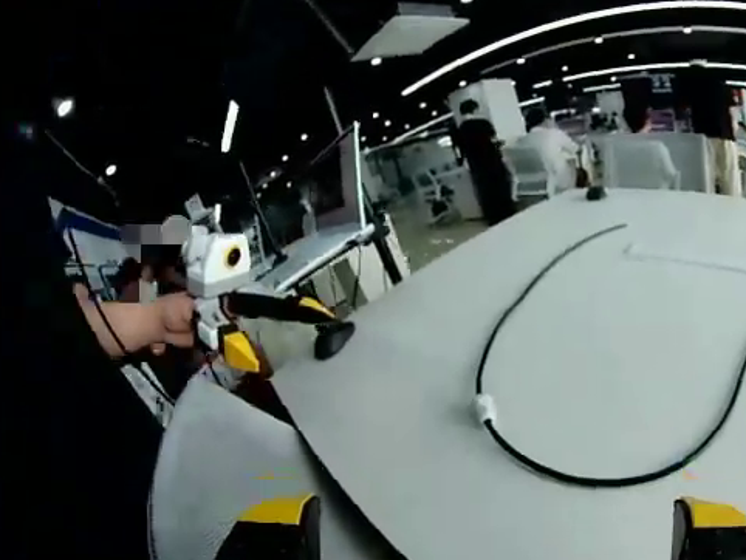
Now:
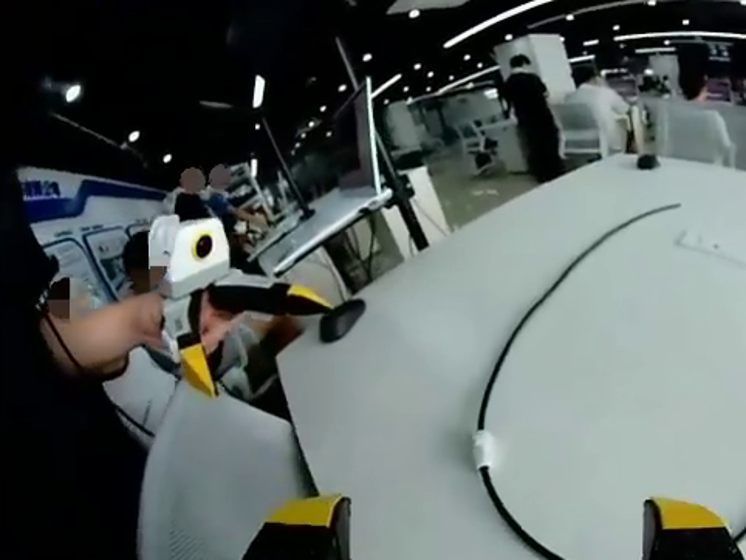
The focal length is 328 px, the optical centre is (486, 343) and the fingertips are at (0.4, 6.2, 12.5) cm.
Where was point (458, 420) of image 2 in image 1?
[457, 395]
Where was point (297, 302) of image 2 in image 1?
[307, 312]
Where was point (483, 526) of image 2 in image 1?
[489, 467]
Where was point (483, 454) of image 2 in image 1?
[486, 410]
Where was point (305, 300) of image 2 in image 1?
[314, 311]
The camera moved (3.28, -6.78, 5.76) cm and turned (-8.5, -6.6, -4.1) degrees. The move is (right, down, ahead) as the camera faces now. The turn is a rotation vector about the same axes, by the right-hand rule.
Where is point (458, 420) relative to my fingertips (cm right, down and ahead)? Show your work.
Match in image 1: (457, 395)
Lens distortion: small
Corrected for the turn = (457, 395) rotated by (8.5, 6.6, 4.1) degrees = (493, 345)
Parallax in y = 345 − 420 = -75 px
Pixels from centre = 345 − 343 = 2 px
Depth = (focal length × move down − pixels from centre × move ahead) / parallax = (328 × (-6.78) − 2 × 5.76) / (-75) = (-2223.84 − 11.52) / (-75) = -2235.36 / (-75) = 29.8 cm
Right of the camera = (x − centre x) × depth / focal length = (458 − 486) × 29.8 / 328 = -2.5 cm
Down from the camera = (y − centre y) × depth / focal length = (420 − 343) × 29.8 / 328 = 7.0 cm
From the fingertips = (right, down, depth) − fingertips = (-2.5, 7.0, 29.8) − (0.4, 6.2, 12.5) = (-2.9, 0.8, 17.3) cm
Between the fingers? no
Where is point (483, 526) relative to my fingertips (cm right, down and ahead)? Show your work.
Match in image 1: (489, 467)
Lens distortion: too large to triangulate
Depth by eye ≈ 22.1 cm
Right of the camera ≈ -0.2 cm
Down from the camera ≈ 13.8 cm
From the fingertips = (right, down, depth) − fingertips = (-0.2, 13.8, 22.1) − (0.4, 6.2, 12.5) = (-0.6, 7.6, 9.6) cm
Between the fingers? no
